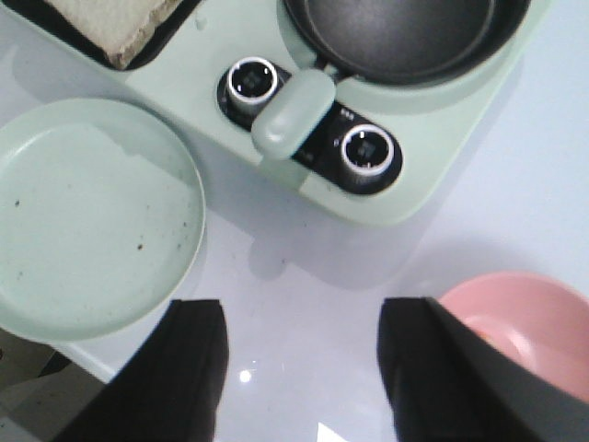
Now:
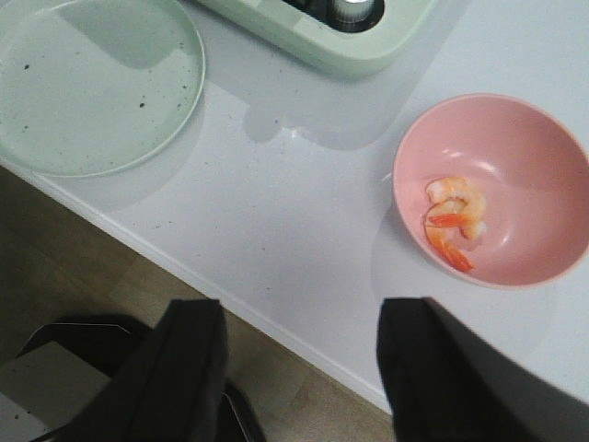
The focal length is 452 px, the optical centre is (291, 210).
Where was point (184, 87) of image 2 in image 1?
[184, 224]
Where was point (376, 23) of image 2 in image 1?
[392, 183]
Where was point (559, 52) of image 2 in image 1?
out of view
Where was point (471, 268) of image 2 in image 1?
out of view
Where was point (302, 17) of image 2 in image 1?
[308, 176]
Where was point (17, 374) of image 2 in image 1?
[39, 405]
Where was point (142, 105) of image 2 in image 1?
[140, 246]
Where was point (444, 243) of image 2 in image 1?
hidden
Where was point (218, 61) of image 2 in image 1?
[220, 189]
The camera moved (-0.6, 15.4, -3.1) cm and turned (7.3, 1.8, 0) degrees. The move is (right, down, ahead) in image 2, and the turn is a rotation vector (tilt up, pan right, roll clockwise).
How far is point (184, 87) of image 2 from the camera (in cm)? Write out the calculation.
Same point in image 1: (184, 224)
Lens distortion: small
Corrected for the turn = (184, 224) rotated by (-7.3, -1.8, 0) degrees = (167, 283)
Shift in y = 283 - 87 = 196 px
Pixels from centre = 283 - 210 = 73 px
Depth = (focal length * move down - pixels from centre * move ahead) / shift = (452 * 15.4 - 73 * (-3.1)) / 196 = (6960.8 - (-226.3)) / 196 = 7187.1 / 196 = 36.7 cm
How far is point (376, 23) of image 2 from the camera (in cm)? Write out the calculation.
Same point in image 1: (392, 183)
Lens distortion: small
Corrected for the turn = (392, 183) rotated by (-7.3, -1.8, 0) degrees = (377, 241)
Shift in y = 241 - 23 = 218 px
Pixels from centre = 241 - 210 = 31 px
Depth = (focal length * move down - pixels from centre * move ahead) / shift = (452 * 15.4 - 31 * (-3.1)) / 218 = (6960.8 - (-96.1)) / 218 = 7056.9 / 218 = 32.4 cm
